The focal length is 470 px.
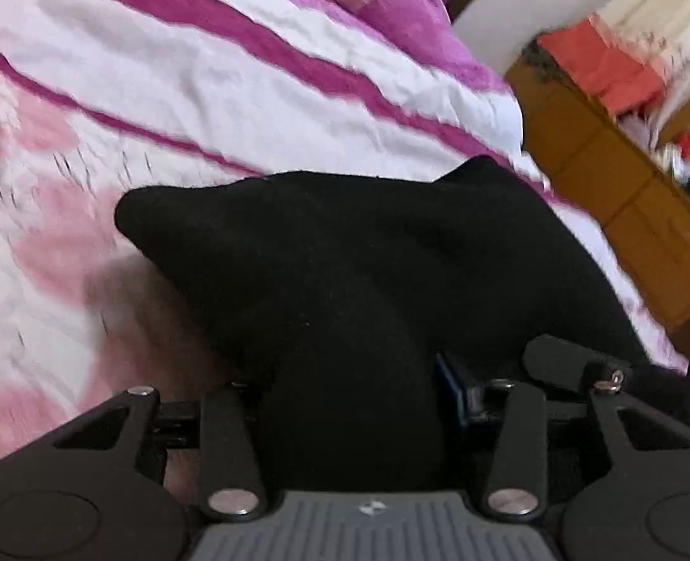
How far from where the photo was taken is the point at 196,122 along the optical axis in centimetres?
33.4

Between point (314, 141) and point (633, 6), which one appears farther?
point (633, 6)

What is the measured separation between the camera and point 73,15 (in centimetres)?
29.9

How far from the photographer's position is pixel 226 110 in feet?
1.17

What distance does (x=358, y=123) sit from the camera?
1.535ft

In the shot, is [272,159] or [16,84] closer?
[16,84]

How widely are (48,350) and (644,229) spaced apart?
6.259 ft

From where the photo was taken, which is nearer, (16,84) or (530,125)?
(16,84)

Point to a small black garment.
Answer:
(363, 284)

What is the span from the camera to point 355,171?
16.71 inches

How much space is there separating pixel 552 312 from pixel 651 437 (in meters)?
0.10

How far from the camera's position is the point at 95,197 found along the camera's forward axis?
0.23 m

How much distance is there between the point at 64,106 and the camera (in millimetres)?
259

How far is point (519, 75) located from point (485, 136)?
1.73 metres

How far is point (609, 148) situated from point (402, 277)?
203.0cm

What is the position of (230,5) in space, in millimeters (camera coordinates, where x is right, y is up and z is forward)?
(-167, 382, 570)

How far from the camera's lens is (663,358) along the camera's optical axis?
2.169ft

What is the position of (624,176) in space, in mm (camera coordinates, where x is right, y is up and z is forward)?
(1154, 421, 1678)

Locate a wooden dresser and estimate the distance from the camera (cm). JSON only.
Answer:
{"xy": [659, 207], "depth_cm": 152.3}
